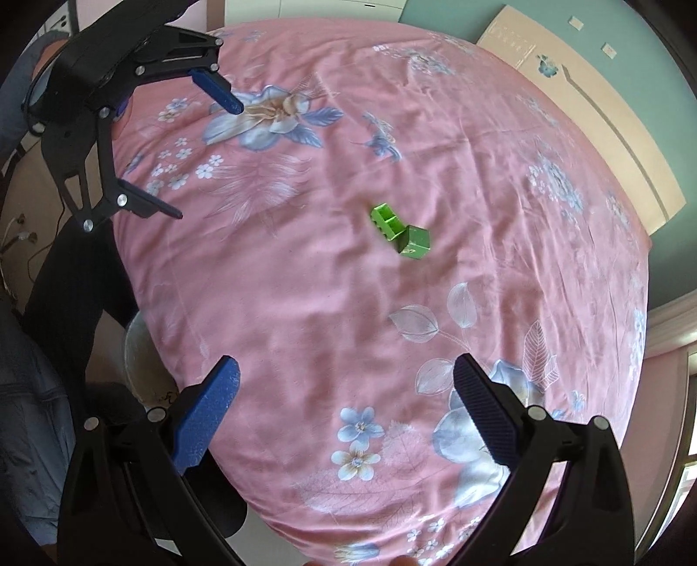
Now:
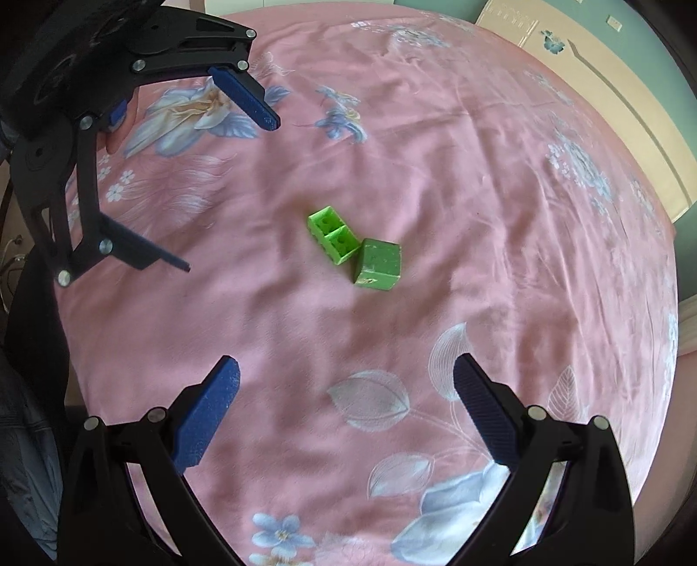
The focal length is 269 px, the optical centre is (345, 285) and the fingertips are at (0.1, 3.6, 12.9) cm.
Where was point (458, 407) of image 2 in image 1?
[466, 332]
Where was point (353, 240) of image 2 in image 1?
[400, 225]
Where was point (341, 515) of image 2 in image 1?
[401, 406]
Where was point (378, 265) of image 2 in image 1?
[418, 241]
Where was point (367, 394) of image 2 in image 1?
[413, 319]
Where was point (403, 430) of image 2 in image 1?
[435, 343]
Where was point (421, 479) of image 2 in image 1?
[448, 379]
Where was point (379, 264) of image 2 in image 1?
[418, 240]
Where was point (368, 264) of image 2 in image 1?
[412, 240]
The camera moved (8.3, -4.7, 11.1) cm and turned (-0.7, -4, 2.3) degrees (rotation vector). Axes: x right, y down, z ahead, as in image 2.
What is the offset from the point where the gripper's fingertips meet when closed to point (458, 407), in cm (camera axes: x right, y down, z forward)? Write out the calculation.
Match in image 1: (466, 332)
Lens distortion: too large to triangulate
Estimated depth ~ 18.0 cm
Right of the camera ~ 8.7 cm
Down from the camera ~ 9.5 cm
From the fingertips = (right, down, depth) - fingertips = (8.7, 9.5, 18.0) - (0.1, 3.6, 12.9) = (8.6, 5.9, 5.1) cm
Between the fingers? no
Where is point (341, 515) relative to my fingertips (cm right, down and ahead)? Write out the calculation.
Match in image 1: (401, 406)
Lens distortion: too large to triangulate
Estimated depth ~ 14.1 cm
Right of the camera ~ -0.3 cm
Down from the camera ~ 16.7 cm
From the fingertips = (right, down, depth) - fingertips = (-0.3, 16.7, 14.1) - (0.1, 3.6, 12.9) = (-0.4, 13.1, 1.2) cm
Between the fingers? no
